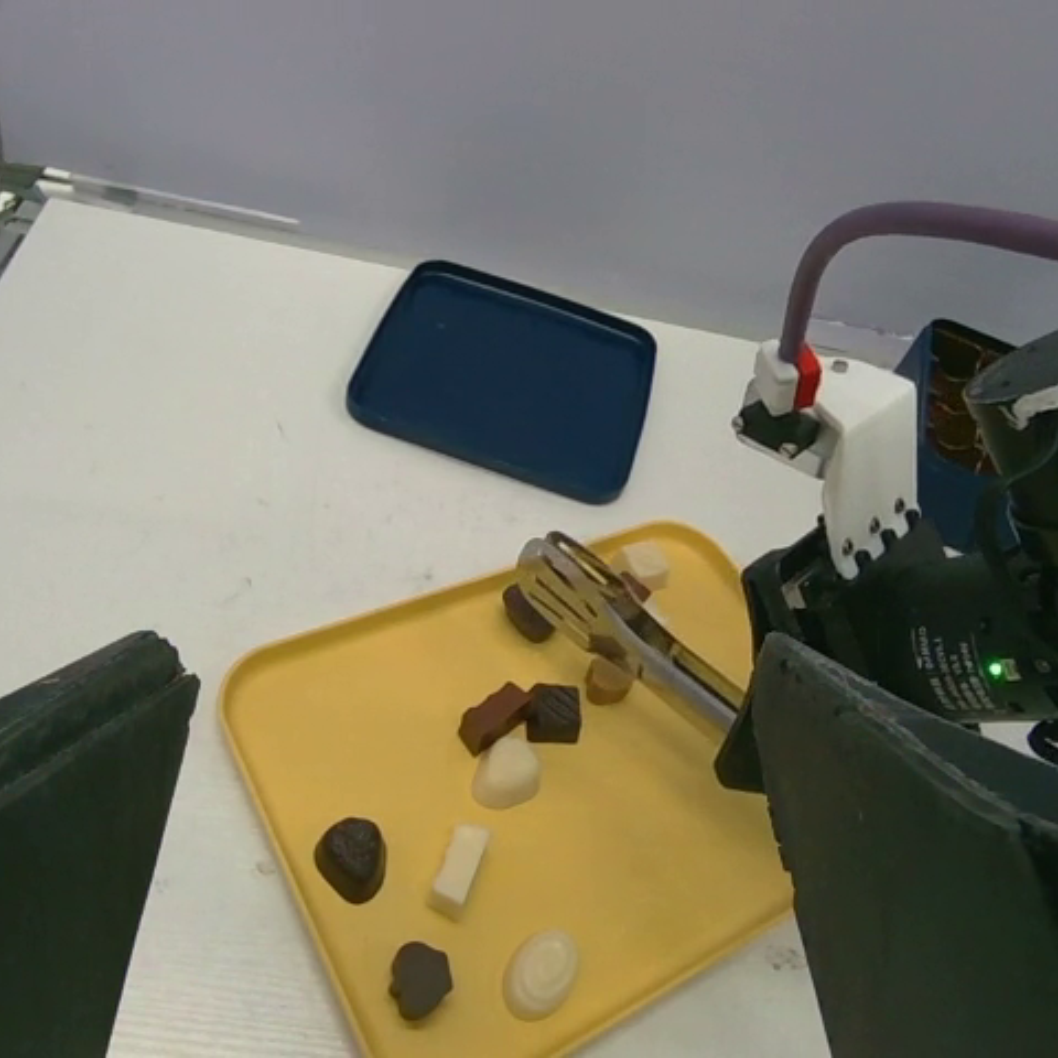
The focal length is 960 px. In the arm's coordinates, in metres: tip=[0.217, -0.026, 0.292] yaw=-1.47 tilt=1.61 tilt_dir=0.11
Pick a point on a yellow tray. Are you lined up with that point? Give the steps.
Yellow tray: pixel (631, 860)
Spot straight below the gripper: below the picture
Error right in the picture ≈ 0.137 m
Error up in the picture ≈ 0.097 m
Picture right, in the arm's axes = (cos(yaw), sin(yaw)) = (cos(-1.47), sin(-1.47)) = (0.101, -0.995)
Picture up, in the arm's axes = (-sin(yaw), cos(yaw)) = (0.995, 0.101)
Move = error right * picture right + error up * picture up = 0.137 * (0.101, -0.995) + 0.097 * (0.995, 0.101) = (0.110, -0.127) m
New position = tip + move = (0.217, -0.026) + (0.110, -0.127) = (0.327, -0.153) m
Distance to move = sqrt(0.110^2 + (-0.127)^2) = 0.168 m
Lined up (within 0.02 m)? 0.168 >= 0.02, so no
